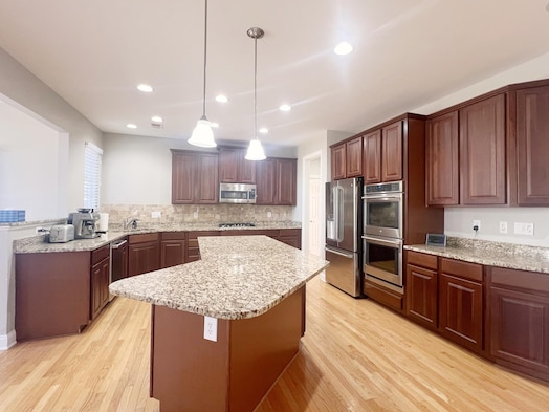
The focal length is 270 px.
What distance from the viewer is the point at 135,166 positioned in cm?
526

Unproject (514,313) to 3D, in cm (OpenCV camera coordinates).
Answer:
(192, 86, 202)

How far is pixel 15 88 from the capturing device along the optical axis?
2.58 m

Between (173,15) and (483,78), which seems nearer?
(173,15)

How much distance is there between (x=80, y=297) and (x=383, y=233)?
3.40 metres

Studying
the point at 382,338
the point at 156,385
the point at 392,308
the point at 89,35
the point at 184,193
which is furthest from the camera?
the point at 184,193

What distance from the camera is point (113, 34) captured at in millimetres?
2155

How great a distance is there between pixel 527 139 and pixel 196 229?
183 inches

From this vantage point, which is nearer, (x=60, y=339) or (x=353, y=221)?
(x=60, y=339)

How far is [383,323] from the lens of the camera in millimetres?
2959

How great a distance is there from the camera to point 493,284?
2.12 m

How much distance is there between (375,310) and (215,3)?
348cm

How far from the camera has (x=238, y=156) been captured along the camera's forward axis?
17.8 feet

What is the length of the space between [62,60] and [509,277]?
427 cm

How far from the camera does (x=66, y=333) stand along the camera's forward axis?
9.29ft

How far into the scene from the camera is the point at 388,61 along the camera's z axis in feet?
7.79

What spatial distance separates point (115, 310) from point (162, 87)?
275cm

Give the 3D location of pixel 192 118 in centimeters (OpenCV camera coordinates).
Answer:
(-122, -132, 419)

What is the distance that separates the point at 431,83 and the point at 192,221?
4.63 m

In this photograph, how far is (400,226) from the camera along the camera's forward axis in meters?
3.05

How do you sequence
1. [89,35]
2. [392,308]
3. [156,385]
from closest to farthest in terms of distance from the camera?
[156,385]
[89,35]
[392,308]

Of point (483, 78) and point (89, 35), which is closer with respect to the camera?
point (89, 35)

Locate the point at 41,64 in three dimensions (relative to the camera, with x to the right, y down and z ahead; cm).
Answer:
(-215, -132, 267)
